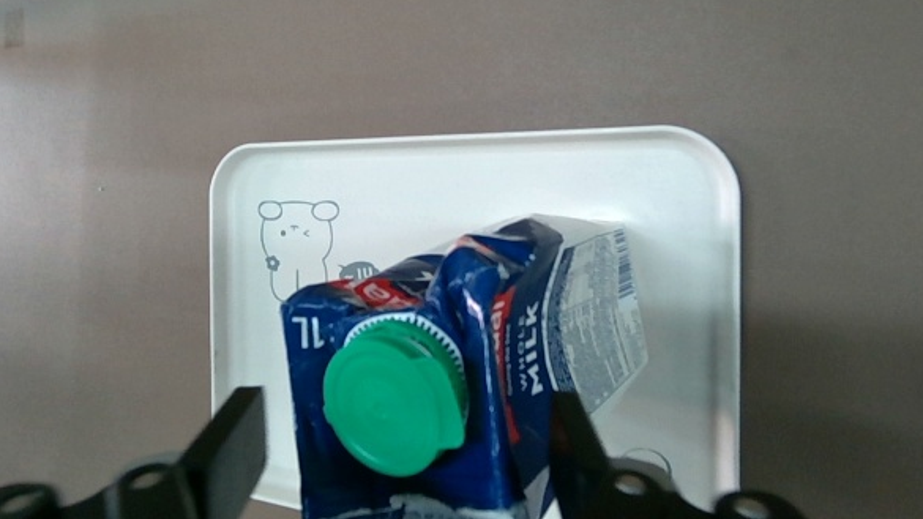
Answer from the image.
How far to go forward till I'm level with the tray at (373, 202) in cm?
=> 19 cm.
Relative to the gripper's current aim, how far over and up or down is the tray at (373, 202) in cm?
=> 3 cm left; 3 cm up.
